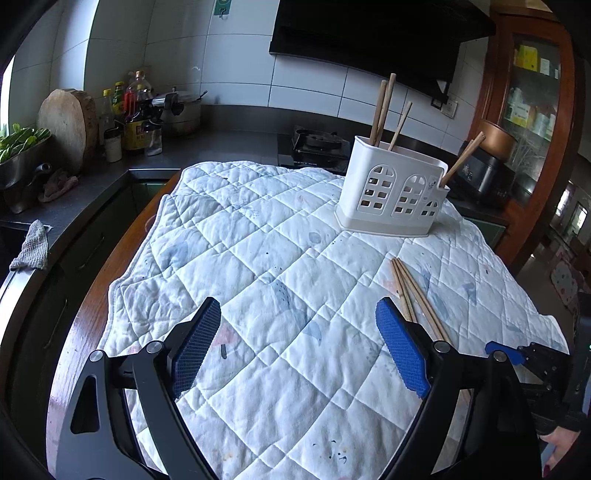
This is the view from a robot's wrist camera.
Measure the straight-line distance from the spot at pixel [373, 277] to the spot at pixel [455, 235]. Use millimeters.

312 millimeters

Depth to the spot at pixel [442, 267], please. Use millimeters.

334 millimeters

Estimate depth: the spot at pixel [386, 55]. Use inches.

28.6 inches

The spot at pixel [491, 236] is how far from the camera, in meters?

0.805 meters

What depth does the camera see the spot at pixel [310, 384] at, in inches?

6.7 inches

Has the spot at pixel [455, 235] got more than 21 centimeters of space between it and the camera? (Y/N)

Y

